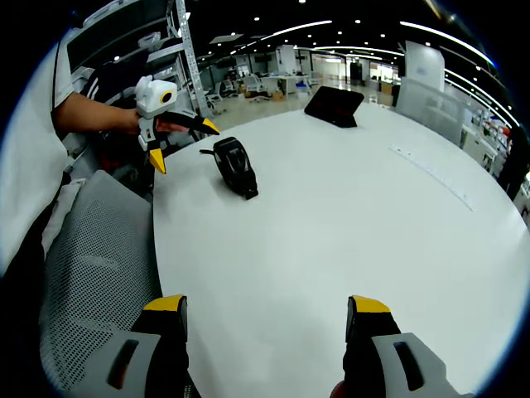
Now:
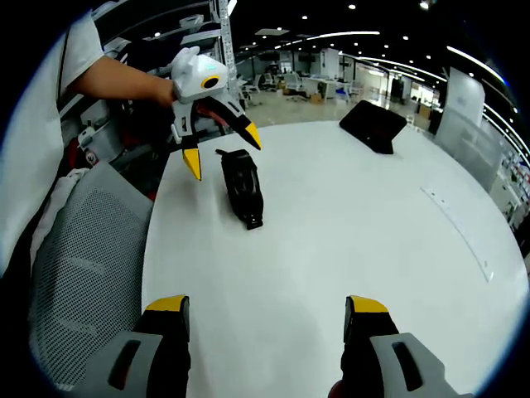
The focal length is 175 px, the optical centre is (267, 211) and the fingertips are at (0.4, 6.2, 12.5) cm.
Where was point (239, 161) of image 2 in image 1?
[230, 144]
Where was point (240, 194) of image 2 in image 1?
[236, 171]
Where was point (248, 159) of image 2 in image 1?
[236, 142]
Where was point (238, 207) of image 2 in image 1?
[234, 183]
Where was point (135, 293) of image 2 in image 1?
[152, 287]
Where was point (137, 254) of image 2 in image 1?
[147, 249]
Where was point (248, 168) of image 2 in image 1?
[238, 148]
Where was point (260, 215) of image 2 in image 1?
[255, 185]
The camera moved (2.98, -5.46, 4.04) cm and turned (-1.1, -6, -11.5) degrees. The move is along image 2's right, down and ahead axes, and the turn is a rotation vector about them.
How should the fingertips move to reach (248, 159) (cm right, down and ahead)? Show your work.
Match in image 1: (236, 142)
Lens distortion: too large to triangulate
Depth ≈ 23.8 cm
Right of the camera ≈ -2.7 cm
Down from the camera ≈ -7.3 cm
Offset = (right, down, depth) − fingertips = (-2.7, -7.3, 23.8) − (0.4, 6.2, 12.5) = (-3.1, -13.5, 11.3) cm
Between the fingers? no
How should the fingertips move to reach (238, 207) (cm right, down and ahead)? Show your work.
Match in image 1: (234, 183)
Lens distortion: small
Without the rotation = (234, 183) rotated by (1.1, 6, 11.5) degrees = (259, 176)
Parallax in y = 176 − 207 = -31 px
Pixels from centre = 176 − 211 = -35 px
Depth = (focal length × move down − pixels from centre × move ahead) / parallax = (175 × (-5.46) − (-35) × 4.04) / (-31) = (-955.5 − (-141.4)) / (-31) = -814.1 / (-31) = 26.3 cm
Right of the camera ≈ -4.5 cm
Down from the camera ≈ -0.5 cm
Offset = (right, down, depth) − fingertips = (-4.5, -0.5, 26.3) − (0.4, 6.2, 12.5) = (-4.9, -6.7, 13.8) cm
Between the fingers? no
